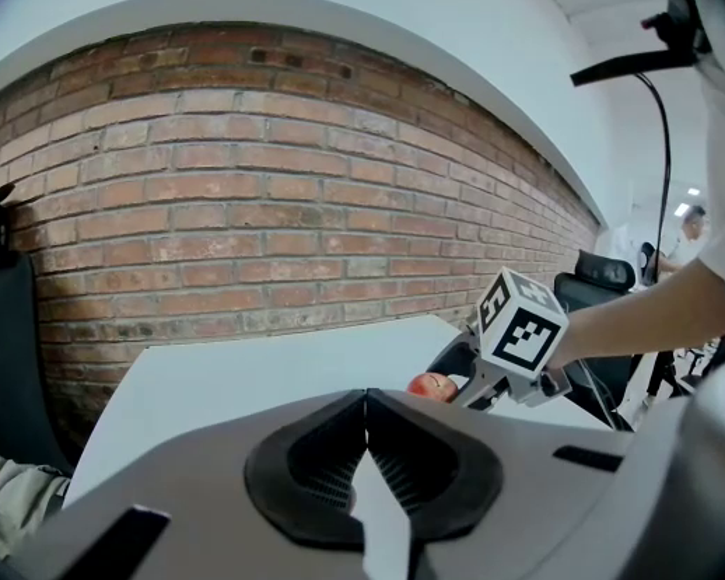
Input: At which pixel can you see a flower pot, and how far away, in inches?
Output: Not found.
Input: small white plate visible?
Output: No.
